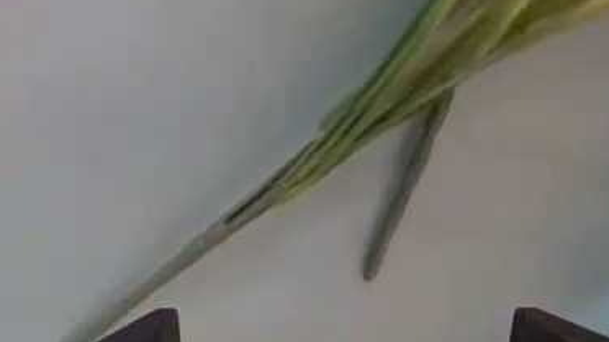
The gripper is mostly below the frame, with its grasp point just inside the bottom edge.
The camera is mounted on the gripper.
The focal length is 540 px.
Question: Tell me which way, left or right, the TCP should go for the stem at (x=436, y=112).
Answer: Right.

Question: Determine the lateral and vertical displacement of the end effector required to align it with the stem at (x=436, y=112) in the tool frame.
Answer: Move 3.0 cm right and 3.6 cm up.

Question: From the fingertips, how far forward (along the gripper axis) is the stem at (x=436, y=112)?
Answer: Estimated 8.2 cm.

